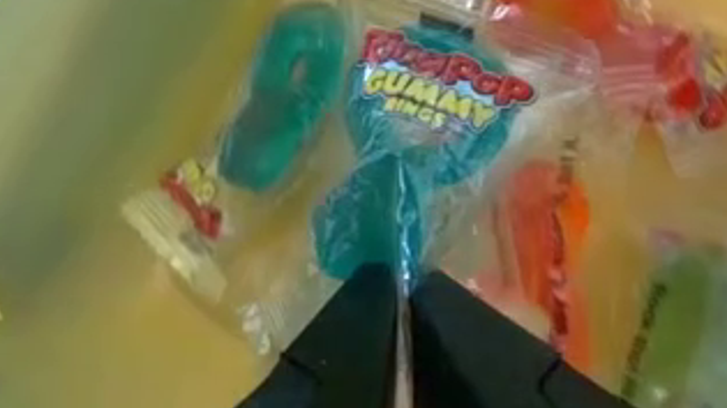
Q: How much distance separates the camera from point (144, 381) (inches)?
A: I'd estimate 5.9 in.
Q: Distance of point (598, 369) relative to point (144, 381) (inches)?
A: I'd say 3.5 in.
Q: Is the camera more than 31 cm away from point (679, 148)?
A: No
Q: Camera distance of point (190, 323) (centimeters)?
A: 16.5 cm, roughly.
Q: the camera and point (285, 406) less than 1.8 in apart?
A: No
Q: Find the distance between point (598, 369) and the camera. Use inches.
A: I'd say 5.4 in.
